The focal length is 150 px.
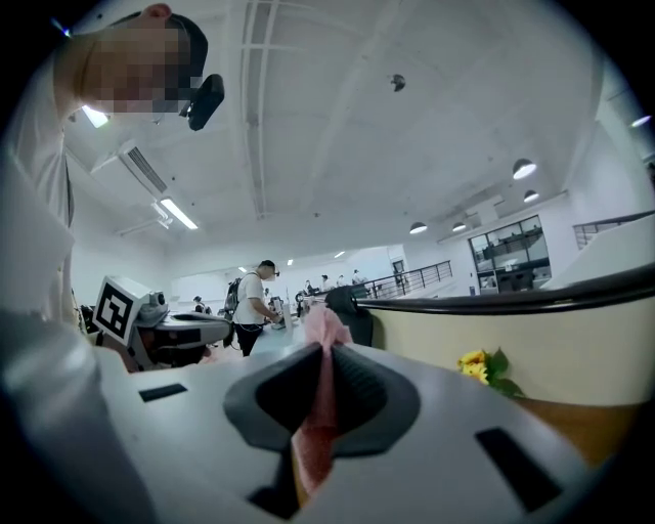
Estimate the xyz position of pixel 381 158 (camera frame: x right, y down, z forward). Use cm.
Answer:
(111.5, -224.6, 280.6)

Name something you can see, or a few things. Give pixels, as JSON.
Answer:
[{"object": "pink cloth", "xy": [317, 419]}]

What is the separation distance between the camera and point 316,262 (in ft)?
15.864

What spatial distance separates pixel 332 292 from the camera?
108.0cm

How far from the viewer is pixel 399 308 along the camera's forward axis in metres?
0.679

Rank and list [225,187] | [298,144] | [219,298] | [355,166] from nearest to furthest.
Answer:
[298,144]
[225,187]
[355,166]
[219,298]

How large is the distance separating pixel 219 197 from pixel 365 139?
3162 mm

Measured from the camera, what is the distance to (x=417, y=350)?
0.574 metres

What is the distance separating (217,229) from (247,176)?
6.894 ft

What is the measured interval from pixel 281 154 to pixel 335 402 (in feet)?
10.448

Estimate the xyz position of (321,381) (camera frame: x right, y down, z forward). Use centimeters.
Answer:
(-0.5, 8.5, 9.7)

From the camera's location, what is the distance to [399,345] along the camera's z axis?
0.676 meters

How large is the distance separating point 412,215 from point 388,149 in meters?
3.040

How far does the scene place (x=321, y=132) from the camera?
2.140 m

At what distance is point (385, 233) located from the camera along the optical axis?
4.676m

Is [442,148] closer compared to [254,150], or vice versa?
[254,150]

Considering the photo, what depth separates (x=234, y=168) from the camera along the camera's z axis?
7.400ft

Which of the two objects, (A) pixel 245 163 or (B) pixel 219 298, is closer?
(A) pixel 245 163
